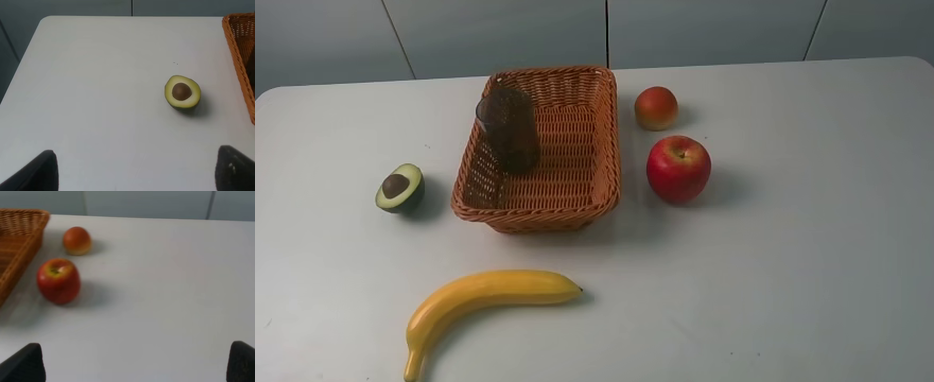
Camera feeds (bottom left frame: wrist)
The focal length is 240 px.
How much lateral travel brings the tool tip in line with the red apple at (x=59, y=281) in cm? left: 12.2
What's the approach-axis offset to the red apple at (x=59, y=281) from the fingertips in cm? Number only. 30.0
